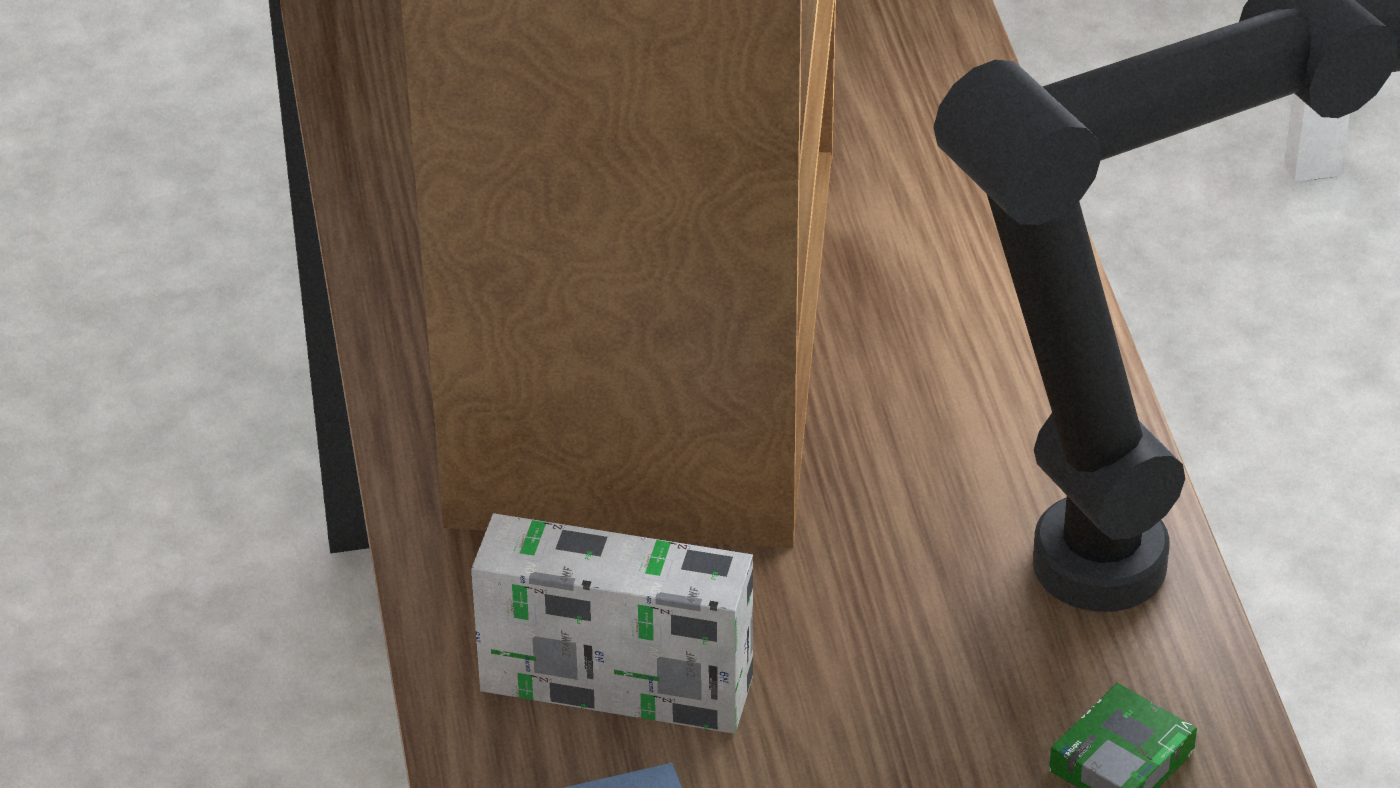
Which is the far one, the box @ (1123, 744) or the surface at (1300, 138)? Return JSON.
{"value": "surface at (1300, 138)"}

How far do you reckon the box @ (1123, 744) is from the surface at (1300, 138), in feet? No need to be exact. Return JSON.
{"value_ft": 6}

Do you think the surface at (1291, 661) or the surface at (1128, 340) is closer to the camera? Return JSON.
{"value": "surface at (1128, 340)"}

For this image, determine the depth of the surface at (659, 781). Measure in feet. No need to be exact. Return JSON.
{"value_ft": 8}

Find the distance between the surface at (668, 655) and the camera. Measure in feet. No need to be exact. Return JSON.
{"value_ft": 9}

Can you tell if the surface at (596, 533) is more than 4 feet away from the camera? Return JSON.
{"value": true}

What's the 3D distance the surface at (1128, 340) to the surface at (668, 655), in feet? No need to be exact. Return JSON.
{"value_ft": 2}

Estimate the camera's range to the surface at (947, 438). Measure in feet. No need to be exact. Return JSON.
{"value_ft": 9}

